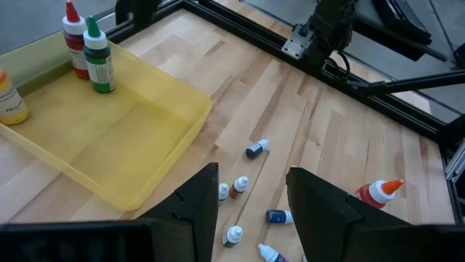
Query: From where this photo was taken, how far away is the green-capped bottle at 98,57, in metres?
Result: 0.330 m
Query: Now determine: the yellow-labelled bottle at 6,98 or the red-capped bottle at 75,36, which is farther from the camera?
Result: the red-capped bottle
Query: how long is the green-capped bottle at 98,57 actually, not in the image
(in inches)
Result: 4.6 in
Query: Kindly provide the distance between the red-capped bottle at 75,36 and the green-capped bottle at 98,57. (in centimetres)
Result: 4.2 cm
